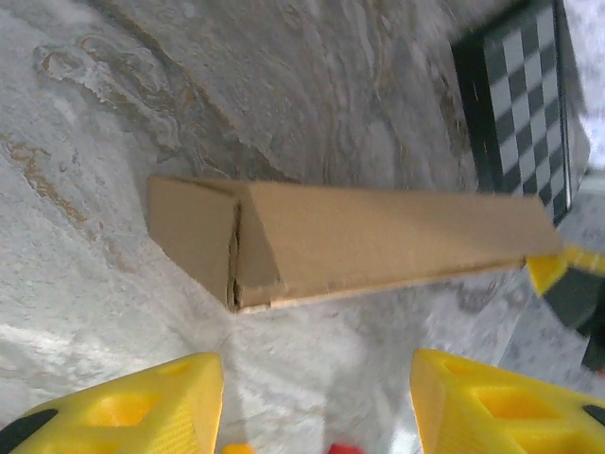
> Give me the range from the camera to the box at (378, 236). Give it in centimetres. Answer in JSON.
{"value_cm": 18.9}
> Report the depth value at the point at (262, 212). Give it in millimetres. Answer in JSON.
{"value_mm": 158}
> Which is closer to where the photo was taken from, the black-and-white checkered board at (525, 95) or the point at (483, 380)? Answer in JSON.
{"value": "point at (483, 380)"}
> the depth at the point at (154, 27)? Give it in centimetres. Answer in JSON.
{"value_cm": 26.6}
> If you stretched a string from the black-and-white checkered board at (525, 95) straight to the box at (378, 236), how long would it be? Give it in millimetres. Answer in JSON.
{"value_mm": 432}
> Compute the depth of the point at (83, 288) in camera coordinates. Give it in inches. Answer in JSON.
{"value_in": 10.8}
